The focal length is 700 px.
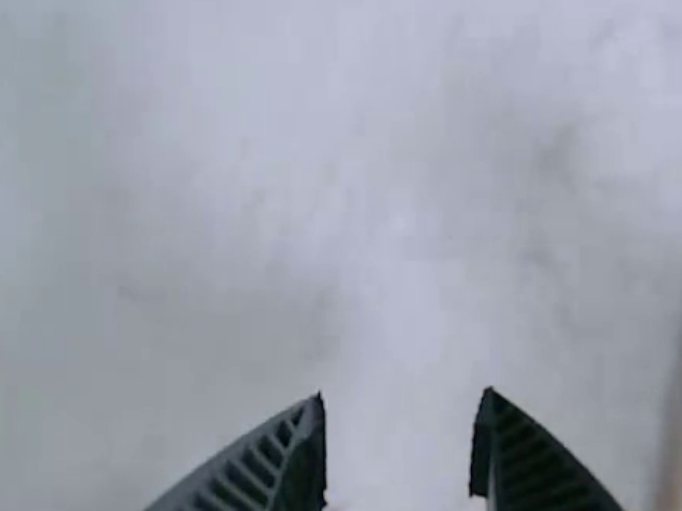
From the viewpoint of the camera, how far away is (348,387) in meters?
0.170

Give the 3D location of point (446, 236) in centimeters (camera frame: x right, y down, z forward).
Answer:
(2.6, -0.5, 17.3)

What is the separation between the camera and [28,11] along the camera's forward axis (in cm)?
18.8

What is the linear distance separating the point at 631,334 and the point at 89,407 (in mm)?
132

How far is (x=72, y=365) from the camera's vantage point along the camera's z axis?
175mm

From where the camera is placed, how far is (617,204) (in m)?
0.172

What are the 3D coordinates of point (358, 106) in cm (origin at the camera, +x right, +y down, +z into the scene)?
(0.4, -3.7, 17.9)

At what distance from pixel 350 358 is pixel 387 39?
0.265 feet

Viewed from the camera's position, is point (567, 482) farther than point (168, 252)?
No

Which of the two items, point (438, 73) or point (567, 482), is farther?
point (438, 73)

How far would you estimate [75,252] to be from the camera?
0.585 ft

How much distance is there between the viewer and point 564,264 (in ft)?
0.561

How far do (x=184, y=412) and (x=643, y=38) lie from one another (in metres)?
0.146

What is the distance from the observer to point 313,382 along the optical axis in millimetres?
171

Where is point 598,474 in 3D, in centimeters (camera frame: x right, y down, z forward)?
(6.1, 5.2, 16.5)

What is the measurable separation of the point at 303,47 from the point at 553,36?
0.063m

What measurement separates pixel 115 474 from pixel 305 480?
0.077 meters

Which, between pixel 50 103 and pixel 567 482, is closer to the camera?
pixel 567 482

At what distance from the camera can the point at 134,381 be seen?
17.3cm

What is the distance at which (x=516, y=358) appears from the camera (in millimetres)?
169

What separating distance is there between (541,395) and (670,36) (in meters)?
0.094
